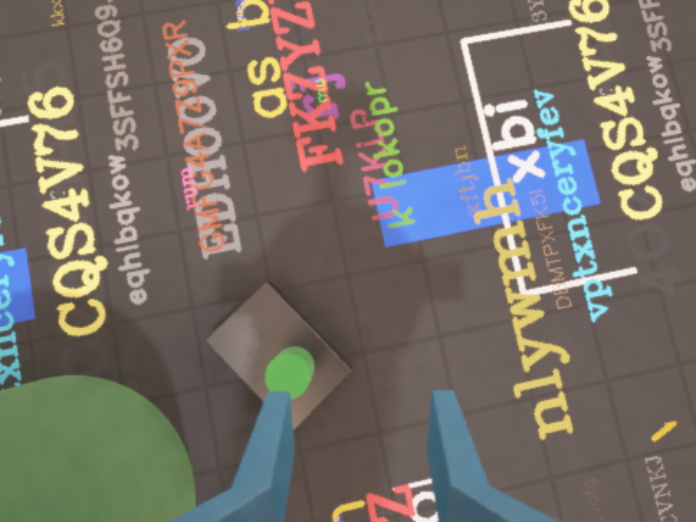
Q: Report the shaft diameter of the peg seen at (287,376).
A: 0.020 meters
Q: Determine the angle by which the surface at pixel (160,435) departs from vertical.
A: 1°
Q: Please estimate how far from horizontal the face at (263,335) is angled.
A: 0°
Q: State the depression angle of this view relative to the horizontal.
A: 87°
